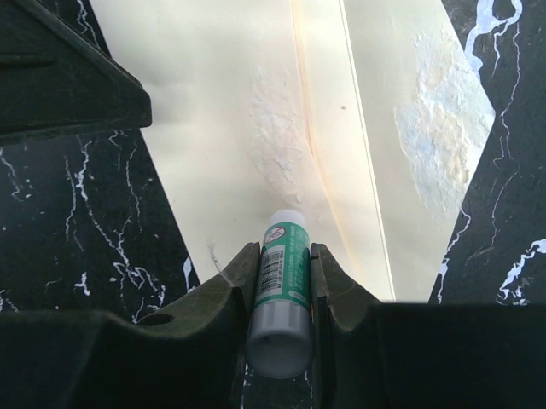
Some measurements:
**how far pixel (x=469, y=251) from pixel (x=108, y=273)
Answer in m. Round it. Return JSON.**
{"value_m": 0.21}

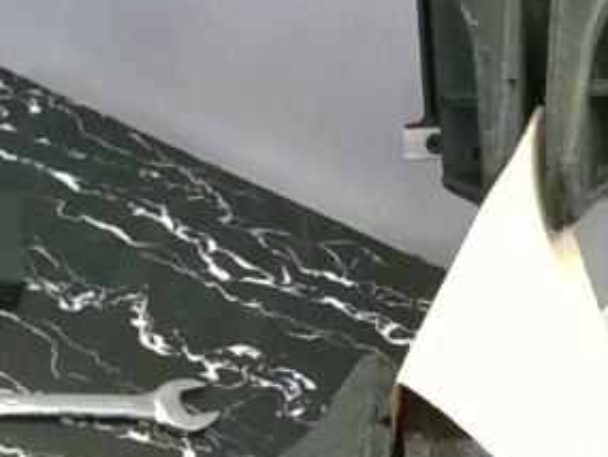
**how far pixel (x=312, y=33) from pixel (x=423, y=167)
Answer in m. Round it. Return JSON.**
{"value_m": 0.17}

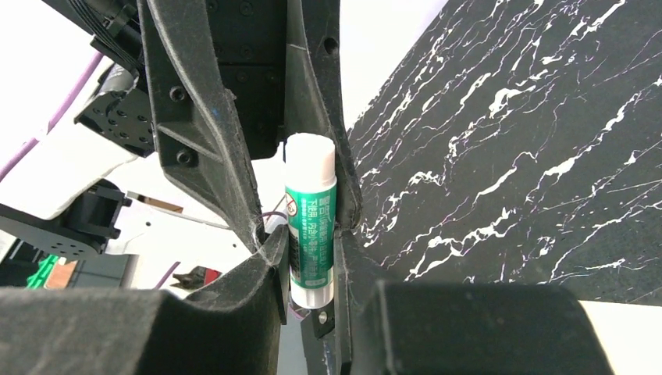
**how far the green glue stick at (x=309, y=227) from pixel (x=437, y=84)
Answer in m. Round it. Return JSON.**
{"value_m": 0.47}

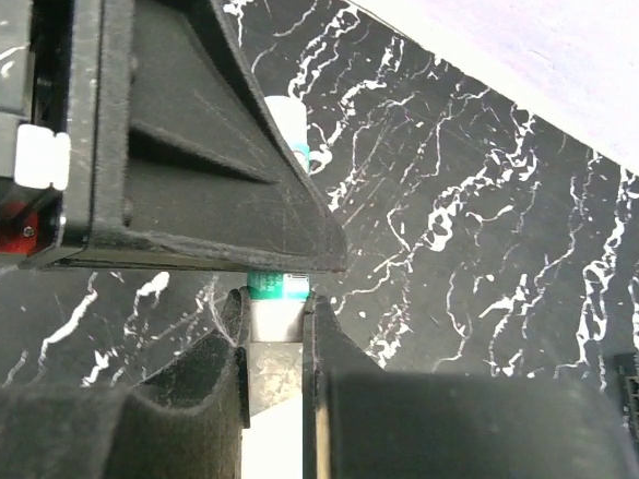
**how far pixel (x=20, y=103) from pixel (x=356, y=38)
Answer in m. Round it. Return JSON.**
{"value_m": 0.47}

